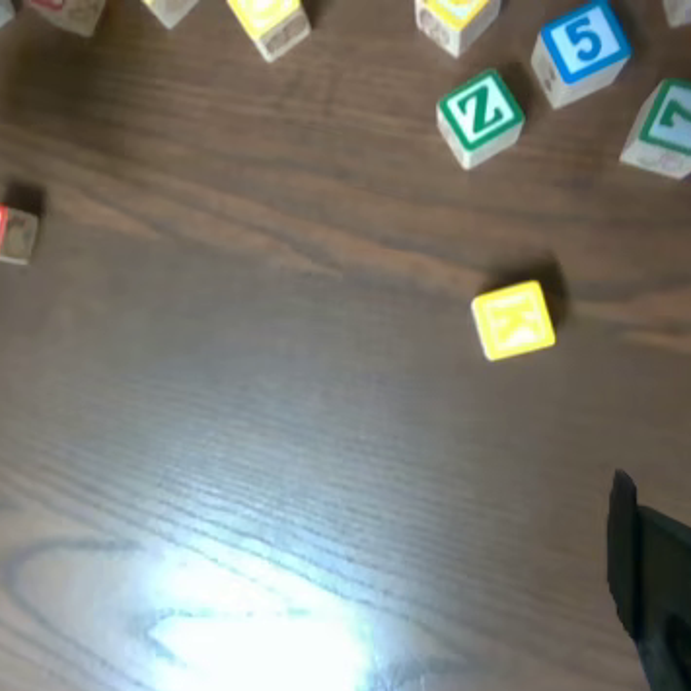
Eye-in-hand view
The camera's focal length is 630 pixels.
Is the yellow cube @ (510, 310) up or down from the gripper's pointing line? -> down
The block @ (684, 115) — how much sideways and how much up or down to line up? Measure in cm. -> right by 17, up by 5
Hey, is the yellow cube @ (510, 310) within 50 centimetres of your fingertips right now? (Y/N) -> Y
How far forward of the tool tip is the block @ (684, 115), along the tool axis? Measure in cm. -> 22
